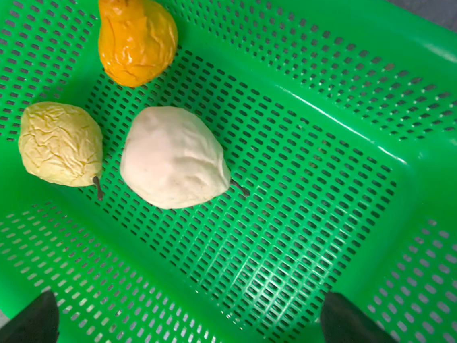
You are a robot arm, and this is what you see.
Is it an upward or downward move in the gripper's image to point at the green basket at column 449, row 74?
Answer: up
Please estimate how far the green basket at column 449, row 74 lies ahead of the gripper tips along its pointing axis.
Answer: 0.068 m
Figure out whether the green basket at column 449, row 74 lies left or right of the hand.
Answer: right
